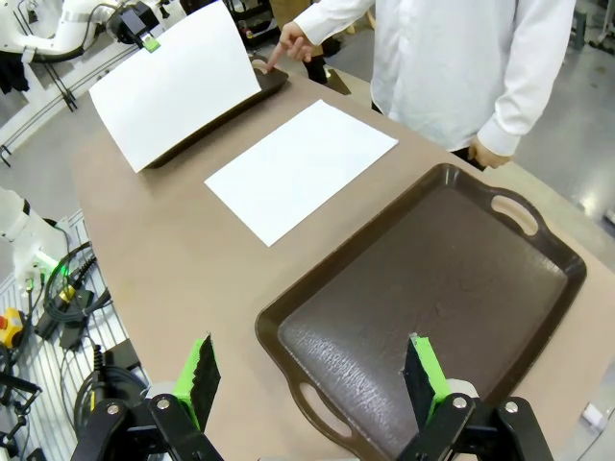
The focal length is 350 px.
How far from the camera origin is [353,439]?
335 millimetres

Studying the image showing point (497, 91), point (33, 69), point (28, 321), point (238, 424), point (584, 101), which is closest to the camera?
point (238, 424)

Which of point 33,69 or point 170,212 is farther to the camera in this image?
point 33,69

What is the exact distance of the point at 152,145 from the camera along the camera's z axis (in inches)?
23.20

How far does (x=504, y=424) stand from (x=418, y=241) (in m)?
0.41

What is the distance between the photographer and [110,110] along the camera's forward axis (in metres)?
0.52

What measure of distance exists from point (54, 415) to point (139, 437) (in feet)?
2.52

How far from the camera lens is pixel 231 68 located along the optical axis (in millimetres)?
583

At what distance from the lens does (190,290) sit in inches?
19.64

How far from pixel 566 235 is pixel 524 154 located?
1.50 m

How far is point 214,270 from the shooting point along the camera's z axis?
1.673 feet

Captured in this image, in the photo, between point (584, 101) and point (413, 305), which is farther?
point (584, 101)

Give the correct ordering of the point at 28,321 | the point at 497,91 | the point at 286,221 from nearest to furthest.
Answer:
the point at 286,221, the point at 497,91, the point at 28,321

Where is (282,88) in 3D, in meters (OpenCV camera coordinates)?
(-0.064, -0.347, 0.751)

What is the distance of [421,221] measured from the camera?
48.4cm

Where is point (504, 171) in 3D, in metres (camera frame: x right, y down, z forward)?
(0.998, -0.345, 1.569)

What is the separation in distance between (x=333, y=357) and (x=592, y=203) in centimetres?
176.2

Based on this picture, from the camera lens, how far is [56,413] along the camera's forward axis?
0.55 m

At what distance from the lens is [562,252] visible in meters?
0.40

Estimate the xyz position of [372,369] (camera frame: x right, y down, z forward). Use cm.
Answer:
(7.4, 15.4, 38.5)

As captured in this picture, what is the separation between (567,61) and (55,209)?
4.34 m

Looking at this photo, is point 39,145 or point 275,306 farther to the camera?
point 39,145

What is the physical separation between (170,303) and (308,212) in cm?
25.6
